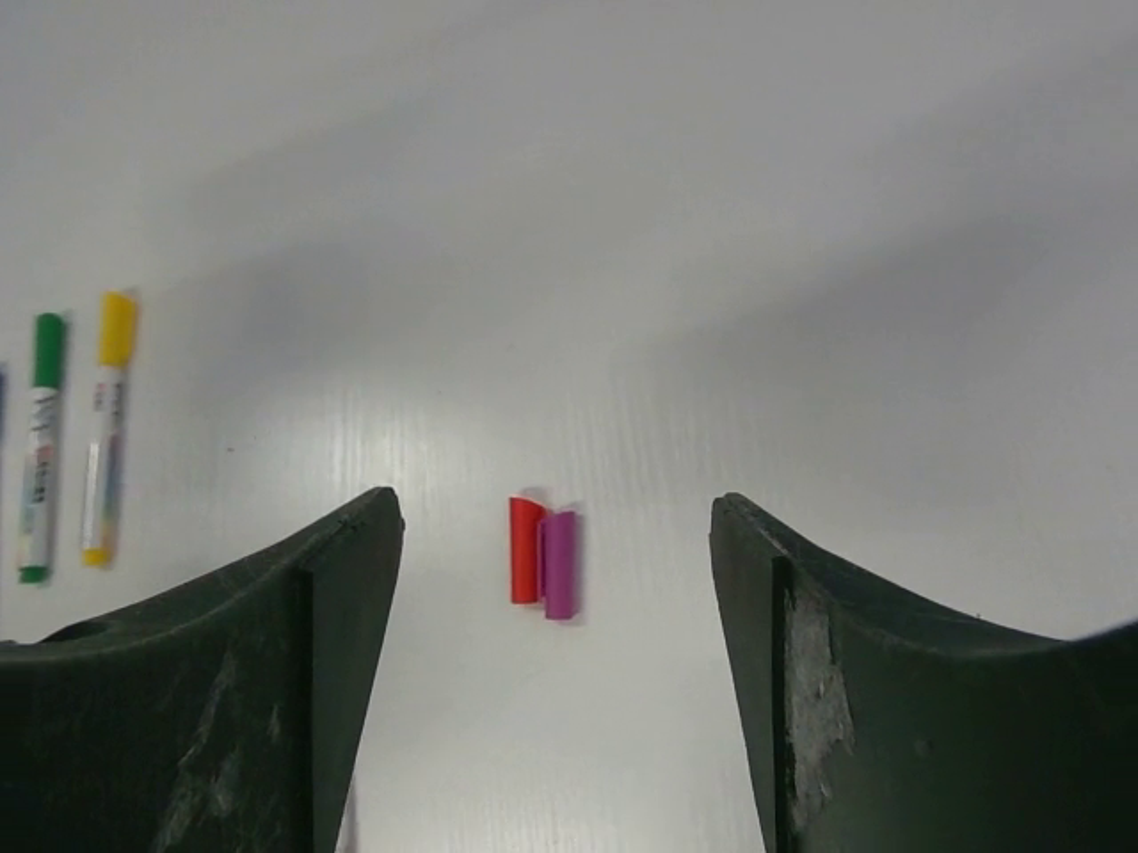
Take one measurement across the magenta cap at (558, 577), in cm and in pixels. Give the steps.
True size ≈ 4.1 cm
Edge pixels: (558, 512), (558, 619)
Size in pixels = 619 − 512 = 107 px
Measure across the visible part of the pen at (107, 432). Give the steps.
True size ≈ 14.1 cm
Edge pixels: (96, 566), (120, 293)
Size in pixels = √((120 − 96)² + (566 − 293)²) = 274 px
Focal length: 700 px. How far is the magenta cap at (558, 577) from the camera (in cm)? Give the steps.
Depth = focal length × true size ÷ size in pixels = 700 × 4.1 ÷ 107 = 26.8 cm
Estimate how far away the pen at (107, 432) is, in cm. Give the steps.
Depth = focal length × true size ÷ size in pixels = 700 × 14.1 ÷ 274 = 36.0 cm
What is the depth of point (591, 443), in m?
0.288
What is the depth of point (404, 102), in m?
0.353
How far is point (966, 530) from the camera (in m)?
0.247
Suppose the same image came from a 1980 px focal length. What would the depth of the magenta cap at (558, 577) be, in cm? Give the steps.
Depth = focal length × true size ÷ size in pixels = 1980 × 4.1 ÷ 107 = 75.9 cm
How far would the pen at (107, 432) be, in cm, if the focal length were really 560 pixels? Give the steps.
Depth = focal length × true size ÷ size in pixels = 560 × 14.1 ÷ 274 = 28.8 cm
